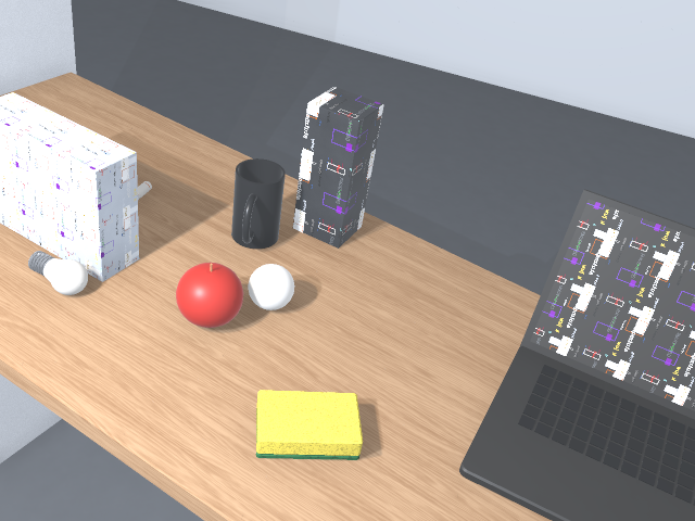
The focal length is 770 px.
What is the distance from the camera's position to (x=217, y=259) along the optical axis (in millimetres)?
1016

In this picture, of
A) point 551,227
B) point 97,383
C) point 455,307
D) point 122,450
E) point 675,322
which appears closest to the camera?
point 122,450

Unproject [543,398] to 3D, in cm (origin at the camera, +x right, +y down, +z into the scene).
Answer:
(22.4, 15.8, 87.6)

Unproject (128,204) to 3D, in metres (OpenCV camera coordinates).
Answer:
(-0.264, -0.068, 0.927)

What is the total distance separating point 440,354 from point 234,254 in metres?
0.308

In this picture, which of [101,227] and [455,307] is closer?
[101,227]

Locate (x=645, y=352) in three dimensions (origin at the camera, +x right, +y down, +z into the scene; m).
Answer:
(0.347, 0.107, 0.895)

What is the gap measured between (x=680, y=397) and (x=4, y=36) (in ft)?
3.721

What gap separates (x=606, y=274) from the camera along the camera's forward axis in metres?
0.899

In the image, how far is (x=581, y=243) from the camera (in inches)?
35.63

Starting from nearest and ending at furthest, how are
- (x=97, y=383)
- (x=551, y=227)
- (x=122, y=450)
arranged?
(x=122, y=450)
(x=97, y=383)
(x=551, y=227)

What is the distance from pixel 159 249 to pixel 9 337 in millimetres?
230

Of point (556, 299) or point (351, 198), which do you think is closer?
point (556, 299)

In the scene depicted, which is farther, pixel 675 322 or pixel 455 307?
pixel 455 307

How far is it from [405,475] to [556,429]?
0.185m

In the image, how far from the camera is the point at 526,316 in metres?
1.013

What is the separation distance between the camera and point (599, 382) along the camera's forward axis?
2.995 ft

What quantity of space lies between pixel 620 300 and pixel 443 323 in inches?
8.47

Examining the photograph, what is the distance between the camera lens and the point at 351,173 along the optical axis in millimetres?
1002

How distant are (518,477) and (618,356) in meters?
0.219

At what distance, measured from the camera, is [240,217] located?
102.4 centimetres

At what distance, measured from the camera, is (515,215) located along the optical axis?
285.3 cm

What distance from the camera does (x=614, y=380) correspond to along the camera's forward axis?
2.993 feet
